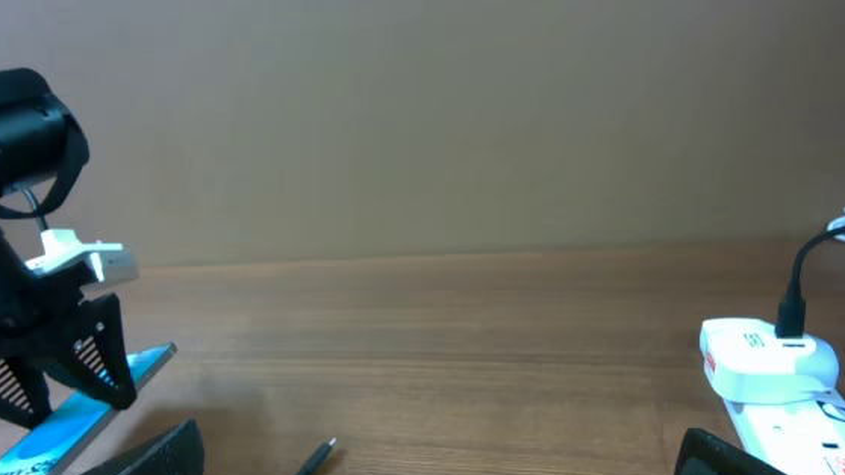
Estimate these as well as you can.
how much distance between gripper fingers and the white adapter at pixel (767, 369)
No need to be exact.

28 cm

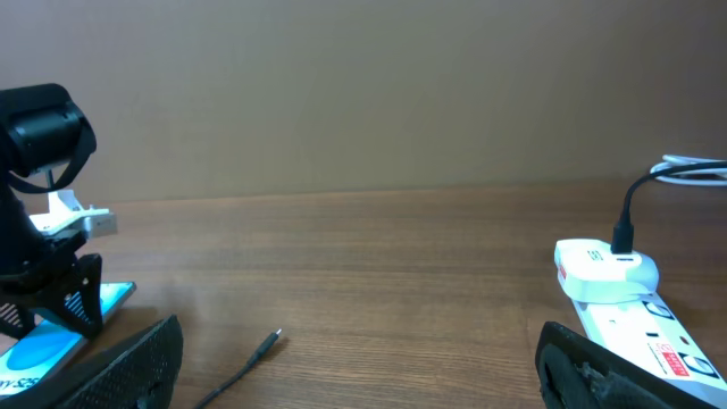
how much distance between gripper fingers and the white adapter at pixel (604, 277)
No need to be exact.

28 cm

